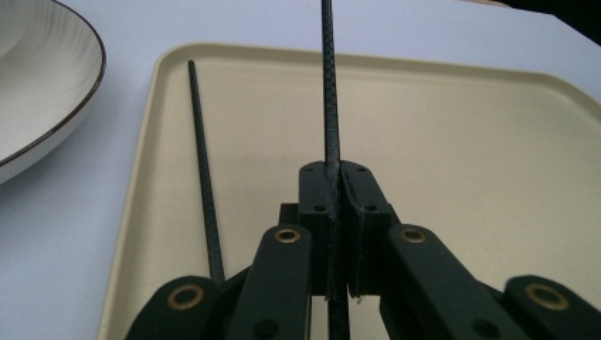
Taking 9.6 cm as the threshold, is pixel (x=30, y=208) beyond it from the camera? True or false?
true

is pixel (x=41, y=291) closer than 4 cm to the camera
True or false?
false

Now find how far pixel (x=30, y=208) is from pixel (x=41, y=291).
Measured point to point, pixel (x=41, y=291) and pixel (x=30, y=208) are 3.8 cm apart.

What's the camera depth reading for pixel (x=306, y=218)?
Judging by eye, pixel (x=306, y=218) is 7.7 cm from the camera.

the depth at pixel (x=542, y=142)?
The distance between the lens and pixel (x=542, y=142) is 23.7 cm.

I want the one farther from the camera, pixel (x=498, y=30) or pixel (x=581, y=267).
Of the pair pixel (x=498, y=30) and pixel (x=581, y=267), the one farther out is pixel (x=498, y=30).

